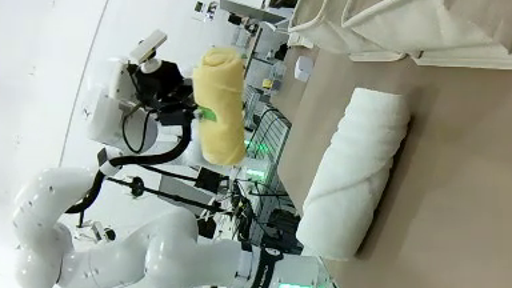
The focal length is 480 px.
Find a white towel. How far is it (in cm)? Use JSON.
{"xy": [356, 172], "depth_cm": 56.2}
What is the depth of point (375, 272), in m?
0.553
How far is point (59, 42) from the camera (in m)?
4.214
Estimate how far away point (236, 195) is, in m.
2.635
